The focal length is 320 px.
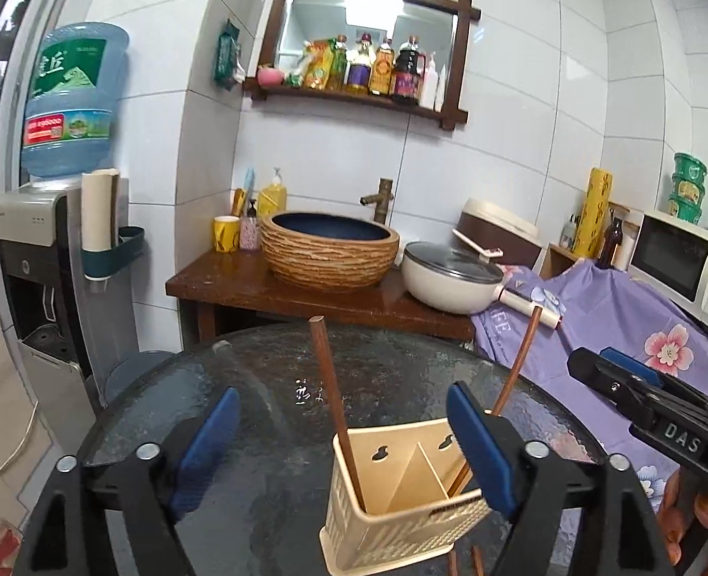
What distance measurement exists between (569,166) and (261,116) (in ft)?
4.055

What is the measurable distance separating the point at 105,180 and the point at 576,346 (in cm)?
116.2

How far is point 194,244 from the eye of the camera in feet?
2.821

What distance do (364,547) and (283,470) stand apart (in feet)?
0.590

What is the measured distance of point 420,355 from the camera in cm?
61.0

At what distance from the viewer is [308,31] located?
87.0 centimetres

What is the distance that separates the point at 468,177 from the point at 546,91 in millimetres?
543

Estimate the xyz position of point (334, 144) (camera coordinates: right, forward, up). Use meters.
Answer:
(-0.066, 1.035, 0.502)

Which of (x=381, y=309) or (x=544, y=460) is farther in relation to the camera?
(x=381, y=309)

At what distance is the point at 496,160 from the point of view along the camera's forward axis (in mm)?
1050

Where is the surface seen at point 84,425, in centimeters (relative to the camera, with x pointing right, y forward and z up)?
(-79.8, 61.6, -39.8)

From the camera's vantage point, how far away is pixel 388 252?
2.654ft

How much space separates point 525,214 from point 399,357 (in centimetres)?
91.8

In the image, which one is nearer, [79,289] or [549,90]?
[79,289]

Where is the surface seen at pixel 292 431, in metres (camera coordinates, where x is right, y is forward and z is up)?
(-0.079, 0.379, -0.186)

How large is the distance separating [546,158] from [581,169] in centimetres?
20.4

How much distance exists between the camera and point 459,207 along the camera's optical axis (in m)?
1.121

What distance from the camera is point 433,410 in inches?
18.23

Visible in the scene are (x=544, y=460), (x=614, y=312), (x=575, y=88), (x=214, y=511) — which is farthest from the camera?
(x=575, y=88)

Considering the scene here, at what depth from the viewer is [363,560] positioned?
18.5 cm

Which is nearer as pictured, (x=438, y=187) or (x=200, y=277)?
(x=200, y=277)

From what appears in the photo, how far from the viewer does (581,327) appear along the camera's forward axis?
74.7cm

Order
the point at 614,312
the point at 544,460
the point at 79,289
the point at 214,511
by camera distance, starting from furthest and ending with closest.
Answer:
the point at 614,312, the point at 79,289, the point at 214,511, the point at 544,460
